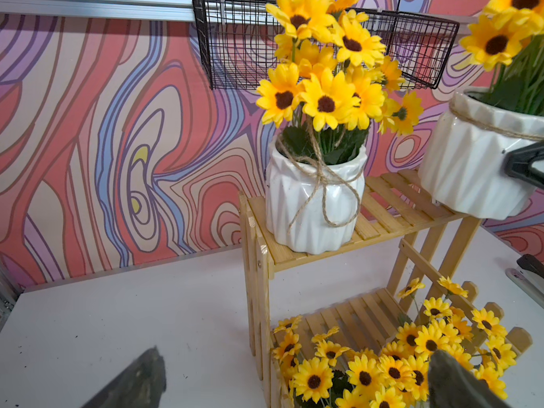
how do i move the hand so it points straight at the glazed sunflower pot located at (465, 180), left/right and up/down
(Unit: mm) right 145mm; up 11mm
Is the glazed sunflower pot located at (465, 180) beyond where the jaws end up after a 400mm advance along their pointing direction? True or false? false
